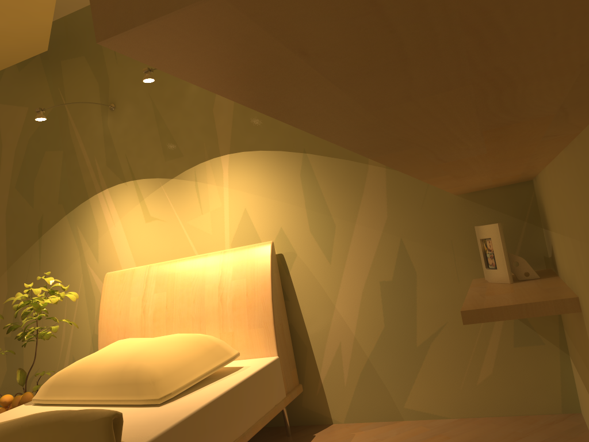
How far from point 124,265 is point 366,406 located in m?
1.49

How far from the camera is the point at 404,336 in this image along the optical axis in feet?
7.39

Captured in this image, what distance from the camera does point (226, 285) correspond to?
2.43 m

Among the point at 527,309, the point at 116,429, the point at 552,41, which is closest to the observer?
the point at 552,41

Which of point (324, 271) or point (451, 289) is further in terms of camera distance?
point (324, 271)

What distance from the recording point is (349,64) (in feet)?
1.04

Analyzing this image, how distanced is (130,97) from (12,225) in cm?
115

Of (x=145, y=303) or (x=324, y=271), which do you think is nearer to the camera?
(x=324, y=271)

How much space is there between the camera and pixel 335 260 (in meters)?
2.37

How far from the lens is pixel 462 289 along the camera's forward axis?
2159 mm

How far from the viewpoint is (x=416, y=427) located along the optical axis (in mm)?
2156

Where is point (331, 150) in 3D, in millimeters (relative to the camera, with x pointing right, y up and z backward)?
(172, 327, -2366)

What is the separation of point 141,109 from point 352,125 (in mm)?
2496

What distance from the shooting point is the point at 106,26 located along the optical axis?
0.23 metres

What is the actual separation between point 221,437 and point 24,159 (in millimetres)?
2235

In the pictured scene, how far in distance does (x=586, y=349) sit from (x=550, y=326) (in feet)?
2.19

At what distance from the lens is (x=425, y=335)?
222cm

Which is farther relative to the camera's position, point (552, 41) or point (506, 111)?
point (506, 111)

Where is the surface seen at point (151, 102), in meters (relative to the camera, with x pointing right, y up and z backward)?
(-0.77, 0.63, -2.74)

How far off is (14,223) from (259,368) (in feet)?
6.51

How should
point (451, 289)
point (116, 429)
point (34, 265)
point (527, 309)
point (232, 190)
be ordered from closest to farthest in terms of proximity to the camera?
point (116, 429) → point (527, 309) → point (451, 289) → point (232, 190) → point (34, 265)

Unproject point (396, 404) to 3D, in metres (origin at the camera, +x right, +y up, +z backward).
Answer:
(0.45, -0.82, -2.27)

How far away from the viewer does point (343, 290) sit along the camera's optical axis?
7.72 feet
